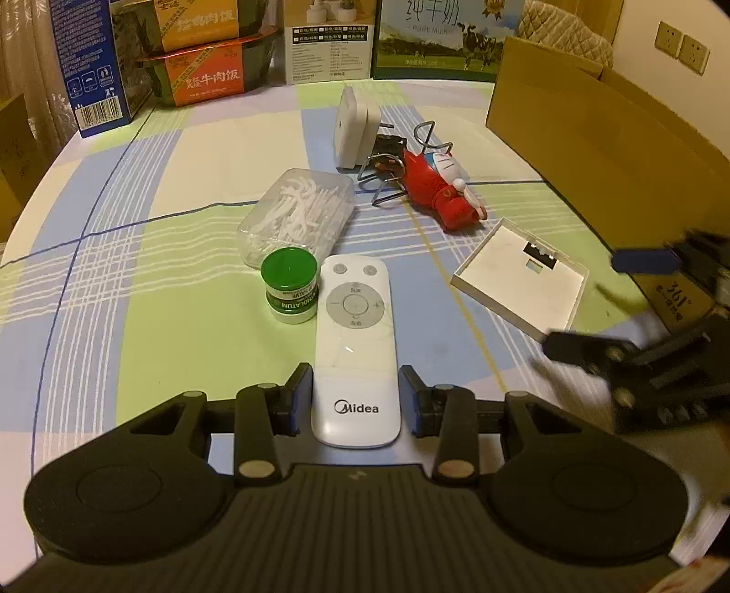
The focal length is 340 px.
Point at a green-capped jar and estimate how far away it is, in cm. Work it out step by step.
Location: (290, 268)
Opposite edges: (288, 247), (290, 323)
Apparent size = sqrt((290 - 288)^2 + (323 - 247)^2) = 76 px
True size ≈ 4.3 cm
Distance = focal length * true size / apparent size = 340 * 4.3 / 76 = 19.2 cm
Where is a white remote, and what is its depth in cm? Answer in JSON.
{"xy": [356, 406], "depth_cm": 15.0}
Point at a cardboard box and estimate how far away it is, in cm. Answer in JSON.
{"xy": [632, 167], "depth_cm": 20.1}
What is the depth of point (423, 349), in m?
0.190
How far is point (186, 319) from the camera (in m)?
0.191
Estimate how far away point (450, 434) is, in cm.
7.5
